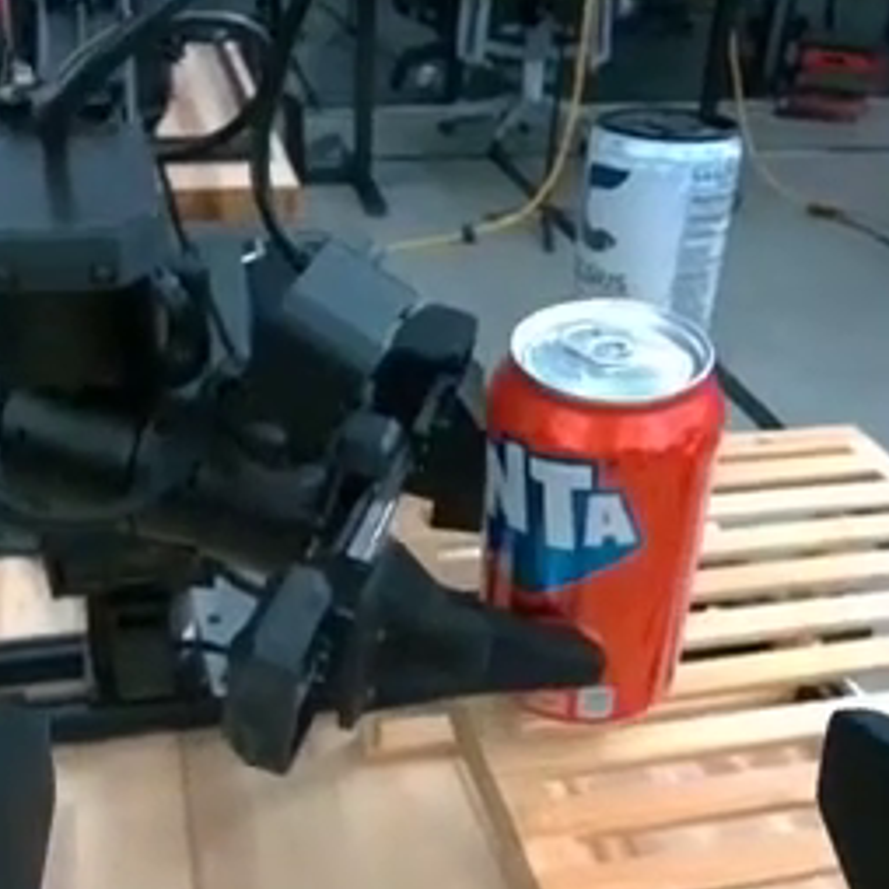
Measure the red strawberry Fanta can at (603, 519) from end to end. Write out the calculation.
Physical size ≈ 12.9 cm
Opposite edges: (596, 720), (611, 300)
Apparent size = √((611 - 596)² + (720 - 300)²) = 420 px
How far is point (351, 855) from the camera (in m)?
0.551
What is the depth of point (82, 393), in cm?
35.3
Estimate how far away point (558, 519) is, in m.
0.320
